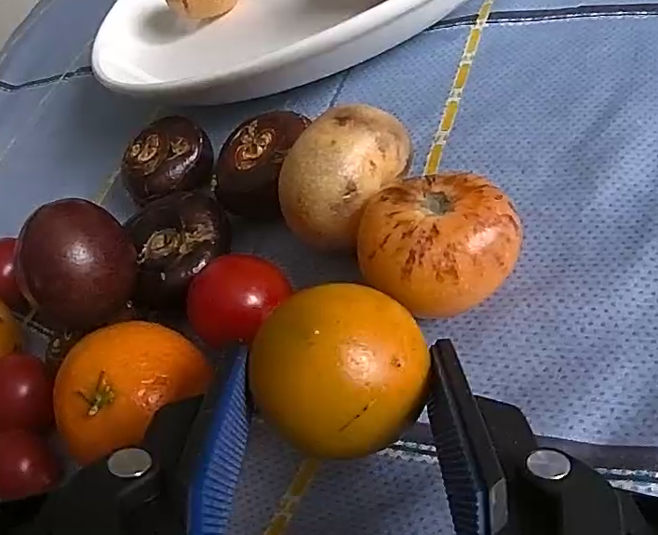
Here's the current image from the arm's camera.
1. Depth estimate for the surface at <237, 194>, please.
I'd estimate 18.6 cm.
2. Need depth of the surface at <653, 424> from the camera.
Somewhere near 11.0 cm.
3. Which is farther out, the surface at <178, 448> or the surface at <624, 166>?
The surface at <624, 166> is farther.
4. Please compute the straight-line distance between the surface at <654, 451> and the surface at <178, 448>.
The distance is about 9.7 cm.
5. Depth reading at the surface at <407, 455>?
The camera is 13.3 cm from the surface at <407, 455>.
